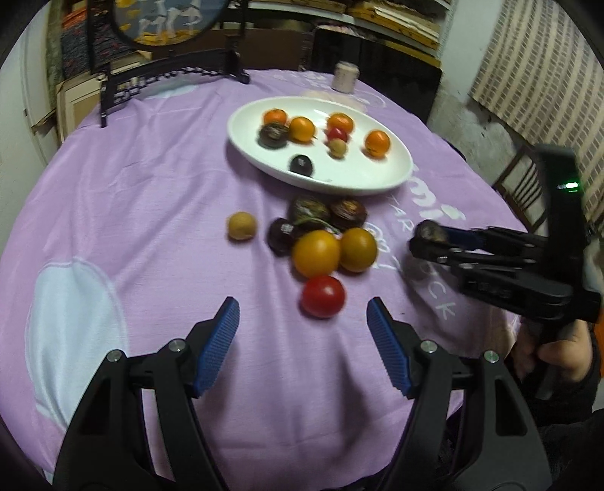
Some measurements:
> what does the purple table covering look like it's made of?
Fabric, probably cloth
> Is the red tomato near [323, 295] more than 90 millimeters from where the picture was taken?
Yep
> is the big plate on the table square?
No, it's round
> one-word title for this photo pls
Sorting
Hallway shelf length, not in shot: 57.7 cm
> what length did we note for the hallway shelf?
The hallway shelf is noted as 57.7 cm long.
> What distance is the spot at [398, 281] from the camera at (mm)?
198
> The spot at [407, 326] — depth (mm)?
86
